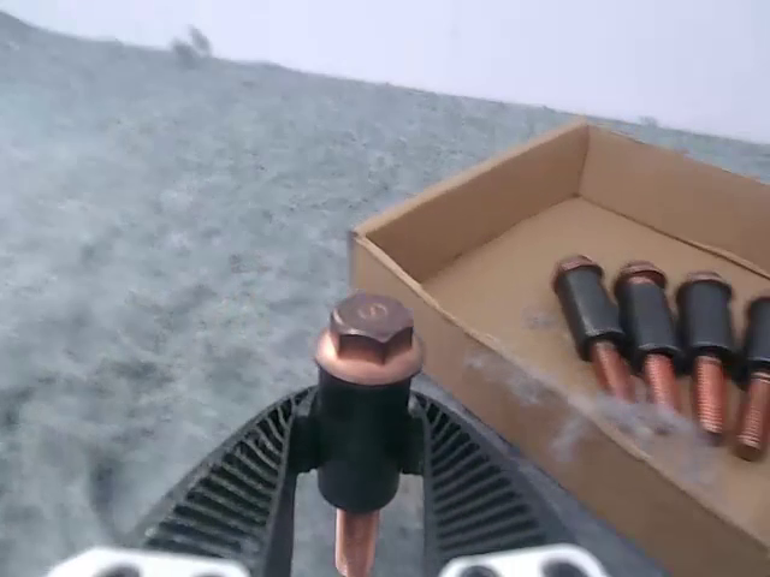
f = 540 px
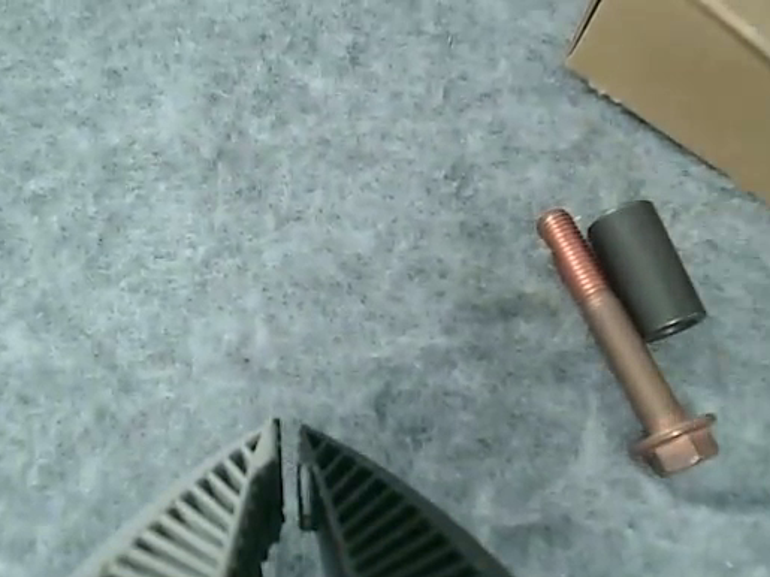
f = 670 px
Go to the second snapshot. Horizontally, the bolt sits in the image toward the right.
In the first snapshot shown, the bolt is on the right.
